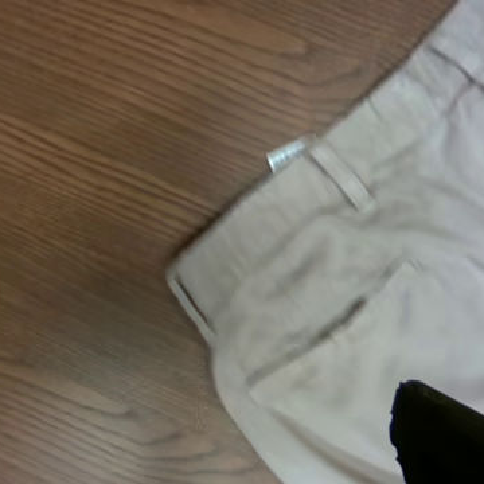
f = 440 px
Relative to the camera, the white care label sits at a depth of 11.7 inches.
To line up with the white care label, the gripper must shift right.
